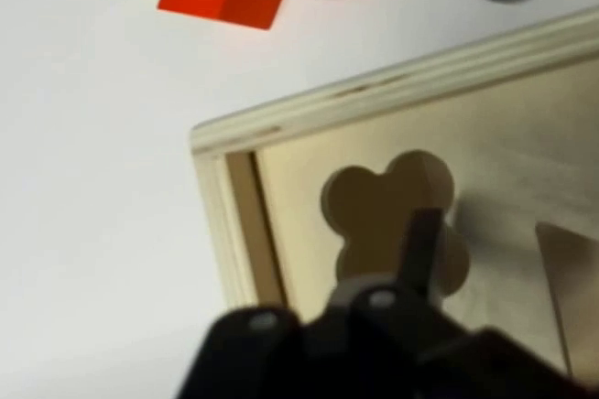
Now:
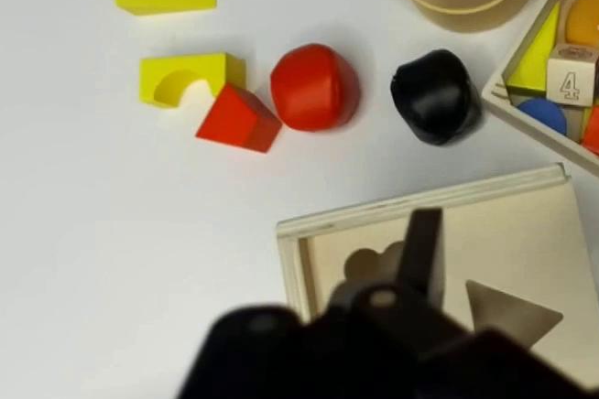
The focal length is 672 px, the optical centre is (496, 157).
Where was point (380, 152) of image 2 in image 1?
[424, 18]
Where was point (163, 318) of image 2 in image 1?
[167, 257]
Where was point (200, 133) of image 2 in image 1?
[162, 3]
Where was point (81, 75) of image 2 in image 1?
out of view
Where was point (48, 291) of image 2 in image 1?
[41, 222]
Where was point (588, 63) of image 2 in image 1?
out of view
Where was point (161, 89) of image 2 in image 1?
out of view
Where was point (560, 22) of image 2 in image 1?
out of view
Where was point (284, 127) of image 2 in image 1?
out of view
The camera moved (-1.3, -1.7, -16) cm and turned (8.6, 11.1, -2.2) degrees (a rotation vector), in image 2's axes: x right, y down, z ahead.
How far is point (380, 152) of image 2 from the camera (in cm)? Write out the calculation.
In image 1: (424, 18)
Lens distortion: small
With the camera's turn undone = (424, 18) rotated by (-8.6, -11.1, 2.2) degrees = (294, 112)
Shift in x = 294 − 380 = -86 px
Pixels from centre = 294 − 496 = -202 px
Depth = (focal length × move right − pixels from centre × move ahead) / shift = (672 × (-1.3) − (-202) × (-16)) / (-86) = (-873.6 − 3232) / (-86) = -4105.6 / (-86) = 47.7 cm
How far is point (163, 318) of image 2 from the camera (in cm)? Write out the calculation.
In image 1: (167, 257)
Lens distortion: small
With the camera's turn undone = (167, 257) rotated by (-8.6, -11.1, 2.2) degrees = (-37, 366)
Shift in x = -37 − 163 = -200 px
Pixels from centre = -37 − 496 = -533 px
Depth = (focal length × move right − pixels from centre × move ahead) / shift = (672 × (-1.3) − (-533) × (-16)) / (-200) = (-873.6 − 8528) / (-200) = -9401.6 / (-200) = 47.0 cm
